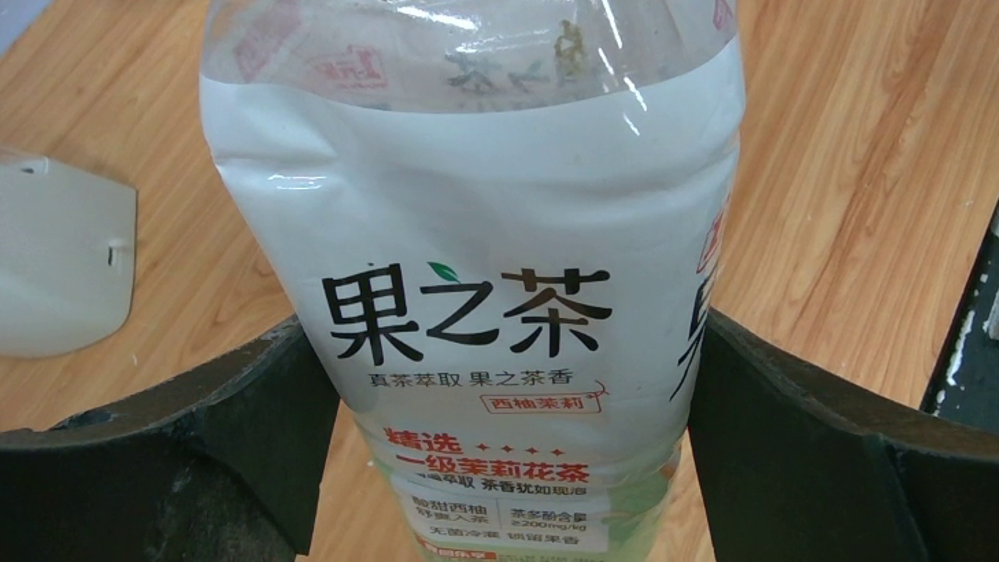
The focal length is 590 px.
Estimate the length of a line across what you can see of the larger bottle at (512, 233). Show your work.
Real size: about 6.9 cm
Edges: (254, 233), (720, 233)
Size in pixels = 720 - 254 = 466 px
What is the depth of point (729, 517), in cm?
11.1
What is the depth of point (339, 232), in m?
0.085
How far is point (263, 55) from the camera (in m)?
0.077
